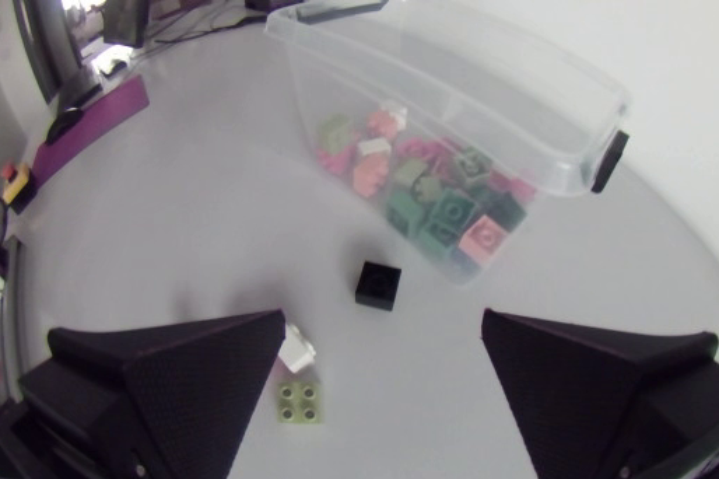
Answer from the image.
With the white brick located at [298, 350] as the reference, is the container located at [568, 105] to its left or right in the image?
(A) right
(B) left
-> A
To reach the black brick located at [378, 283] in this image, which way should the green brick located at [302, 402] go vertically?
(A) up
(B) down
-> A
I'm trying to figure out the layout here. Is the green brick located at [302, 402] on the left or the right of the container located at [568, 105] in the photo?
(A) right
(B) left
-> B
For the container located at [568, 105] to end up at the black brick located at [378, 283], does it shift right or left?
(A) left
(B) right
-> A
